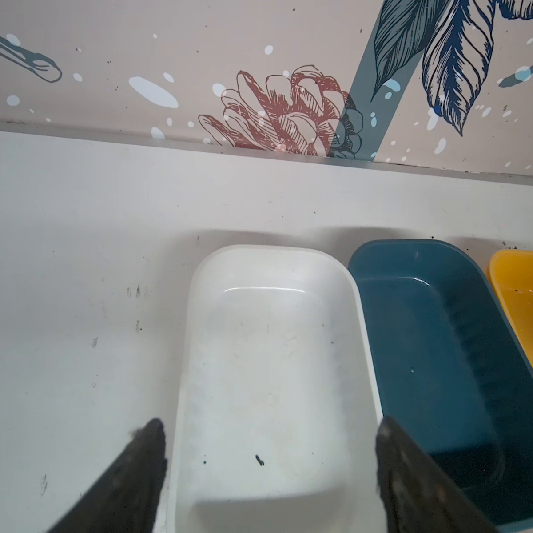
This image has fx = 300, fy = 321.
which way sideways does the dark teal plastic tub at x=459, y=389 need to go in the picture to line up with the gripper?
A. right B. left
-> B
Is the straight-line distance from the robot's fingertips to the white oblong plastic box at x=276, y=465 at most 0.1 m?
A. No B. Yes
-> A
